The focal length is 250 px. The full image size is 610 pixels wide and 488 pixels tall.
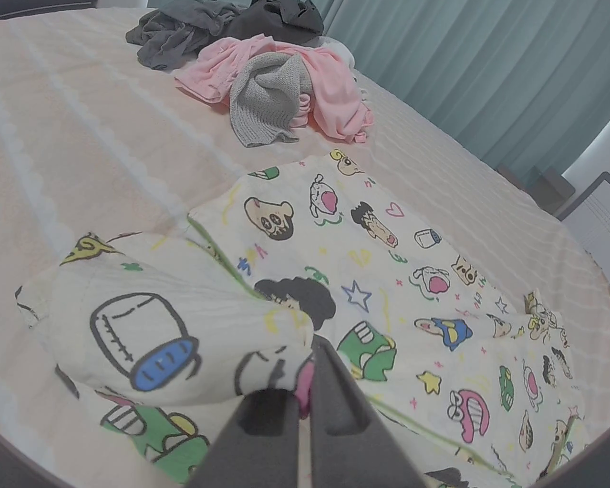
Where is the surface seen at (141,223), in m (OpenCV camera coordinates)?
(-0.110, -0.012, 0.148)

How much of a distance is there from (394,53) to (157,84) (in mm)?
1365

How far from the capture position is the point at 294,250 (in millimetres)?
191

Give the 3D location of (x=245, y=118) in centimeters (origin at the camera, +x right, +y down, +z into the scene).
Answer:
(-7.2, -14.8, 26.6)

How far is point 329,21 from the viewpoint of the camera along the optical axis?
3.490ft

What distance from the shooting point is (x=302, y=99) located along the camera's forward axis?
29.8 centimetres

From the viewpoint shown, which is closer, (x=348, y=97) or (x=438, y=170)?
(x=348, y=97)

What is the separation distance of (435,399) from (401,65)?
151.4 centimetres

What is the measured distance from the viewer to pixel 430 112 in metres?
1.214

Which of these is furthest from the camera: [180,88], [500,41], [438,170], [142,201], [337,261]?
[500,41]

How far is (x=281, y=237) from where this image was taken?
19.1 cm

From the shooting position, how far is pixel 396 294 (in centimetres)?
20.9

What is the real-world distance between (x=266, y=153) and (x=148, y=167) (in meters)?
0.128

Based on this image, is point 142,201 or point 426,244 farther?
point 426,244

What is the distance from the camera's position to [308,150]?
297 millimetres

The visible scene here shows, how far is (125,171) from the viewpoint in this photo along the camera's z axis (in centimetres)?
16.3

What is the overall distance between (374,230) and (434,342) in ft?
0.403

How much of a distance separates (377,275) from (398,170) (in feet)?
0.834

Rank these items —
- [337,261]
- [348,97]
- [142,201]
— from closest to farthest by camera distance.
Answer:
1. [142,201]
2. [337,261]
3. [348,97]

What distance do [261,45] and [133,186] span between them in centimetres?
24.8

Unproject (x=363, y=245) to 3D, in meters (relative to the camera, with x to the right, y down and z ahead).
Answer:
(0.054, 0.002, 0.230)

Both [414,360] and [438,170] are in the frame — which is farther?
[438,170]

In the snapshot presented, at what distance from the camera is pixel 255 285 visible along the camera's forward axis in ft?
0.502
